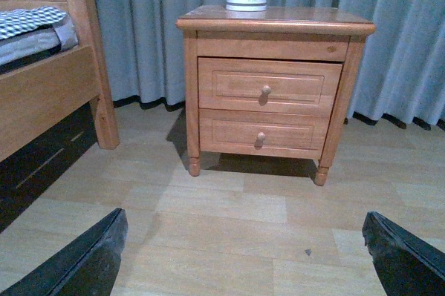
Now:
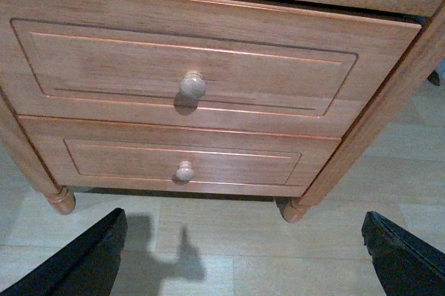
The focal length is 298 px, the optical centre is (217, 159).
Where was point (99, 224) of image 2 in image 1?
on the gripper
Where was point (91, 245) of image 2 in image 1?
on the gripper
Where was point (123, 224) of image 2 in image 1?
on the gripper
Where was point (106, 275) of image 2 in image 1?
on the gripper
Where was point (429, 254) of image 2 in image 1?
on the gripper
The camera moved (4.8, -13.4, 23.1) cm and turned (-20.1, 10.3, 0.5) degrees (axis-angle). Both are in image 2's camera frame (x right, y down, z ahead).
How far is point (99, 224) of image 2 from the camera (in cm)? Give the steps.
In image 1: it moves with the camera, so can't triangulate
Depth: about 8.9 cm
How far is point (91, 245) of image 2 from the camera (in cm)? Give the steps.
In image 1: it moves with the camera, so can't triangulate
Depth: about 7.8 cm
